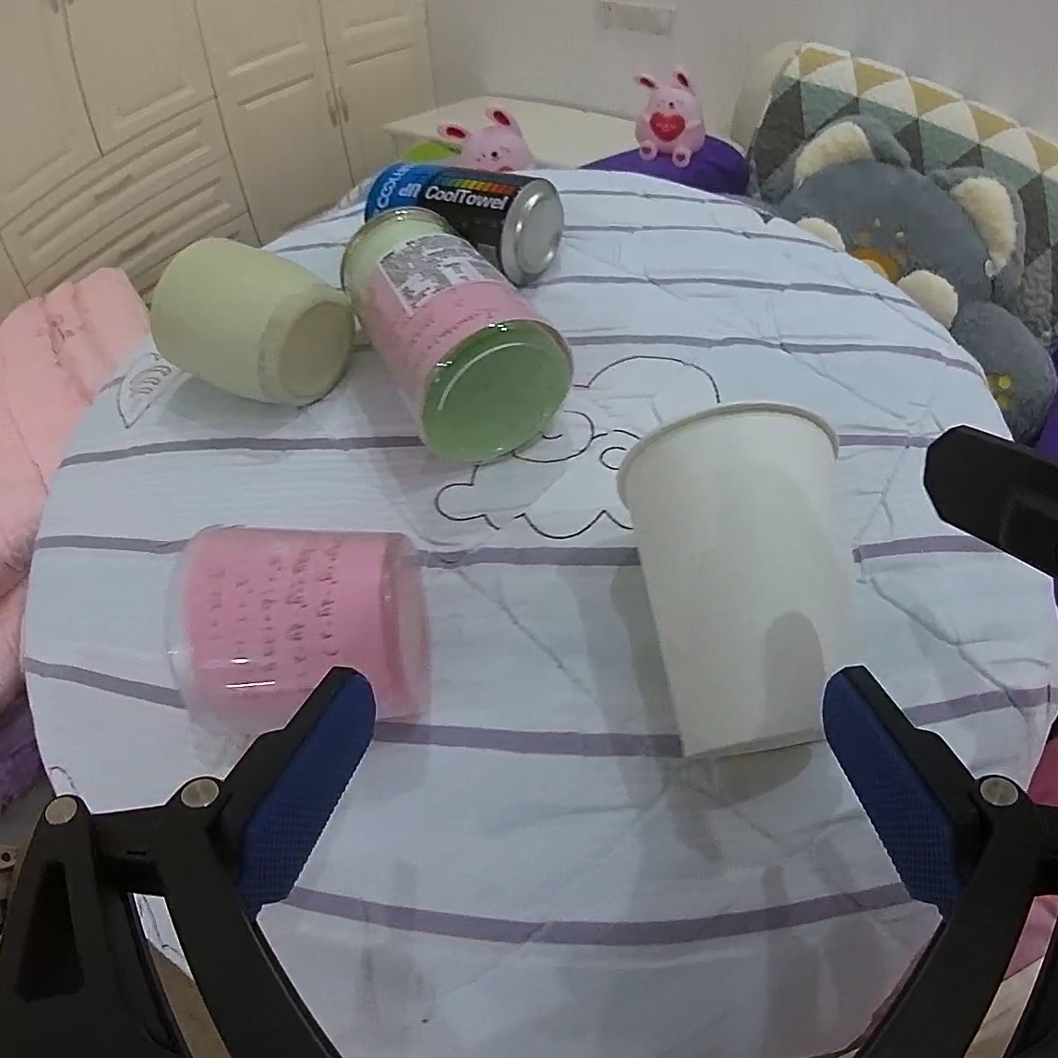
Prompt: How wide does the hand have to open to take the white paper cup located at [727, 493]? Answer in cm. Reply in plain English.
Response: My estimate is 5.7cm.

Prompt: How far away from the viewer does the white paper cup located at [727, 493] sit? Answer in cm. Reply in plain English.
Response: The camera is 14.6cm from the white paper cup located at [727, 493].

Prompt: Kindly provide the distance between the pink jar located at [266, 610] and the white paper cup located at [727, 493]. Answer in cm. Reply in plain English.
Response: Around 12.6cm, point to point.

